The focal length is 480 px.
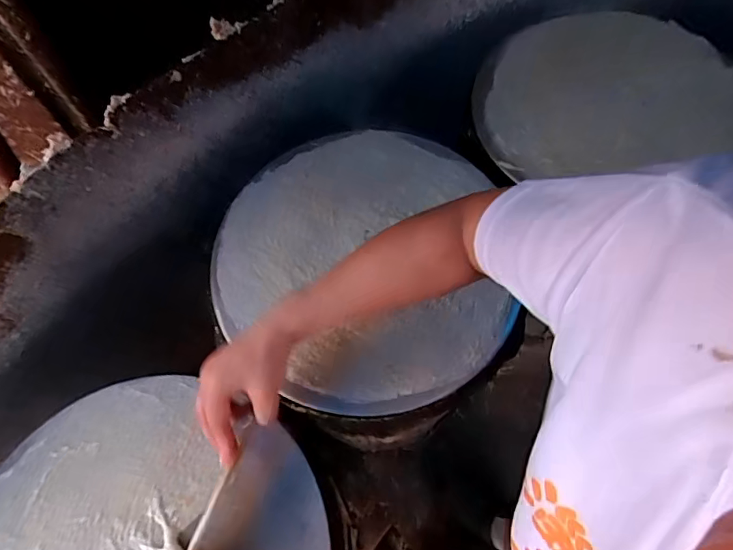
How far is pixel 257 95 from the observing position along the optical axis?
69.8 cm

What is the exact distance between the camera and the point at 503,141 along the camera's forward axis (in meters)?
0.66

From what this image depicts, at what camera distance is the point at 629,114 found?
649mm

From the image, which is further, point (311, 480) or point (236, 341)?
point (311, 480)

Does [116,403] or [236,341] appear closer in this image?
[236,341]

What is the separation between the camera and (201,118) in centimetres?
64.8

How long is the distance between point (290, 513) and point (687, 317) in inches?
16.03

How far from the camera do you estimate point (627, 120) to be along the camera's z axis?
645 millimetres

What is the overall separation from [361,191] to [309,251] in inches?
4.12

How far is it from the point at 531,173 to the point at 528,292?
366 mm

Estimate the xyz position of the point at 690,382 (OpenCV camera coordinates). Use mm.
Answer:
(139, 46, 207)

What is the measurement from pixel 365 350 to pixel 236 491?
0.19 m

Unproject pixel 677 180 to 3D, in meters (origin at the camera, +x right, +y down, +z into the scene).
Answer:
(0.140, -0.043, 0.217)

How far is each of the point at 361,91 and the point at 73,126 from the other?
1.490 ft

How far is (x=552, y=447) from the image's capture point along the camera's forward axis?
29.2 cm

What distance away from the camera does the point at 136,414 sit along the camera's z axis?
0.53 m

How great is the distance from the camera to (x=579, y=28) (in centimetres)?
74.2

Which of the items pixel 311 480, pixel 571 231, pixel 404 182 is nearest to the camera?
pixel 571 231

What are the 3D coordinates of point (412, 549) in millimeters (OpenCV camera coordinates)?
(117, 696, 1224)

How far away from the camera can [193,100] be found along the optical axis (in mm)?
619

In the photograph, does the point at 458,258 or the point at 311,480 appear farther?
the point at 311,480

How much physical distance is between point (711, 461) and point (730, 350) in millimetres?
47

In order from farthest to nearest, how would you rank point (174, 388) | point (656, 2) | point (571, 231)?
point (656, 2)
point (174, 388)
point (571, 231)
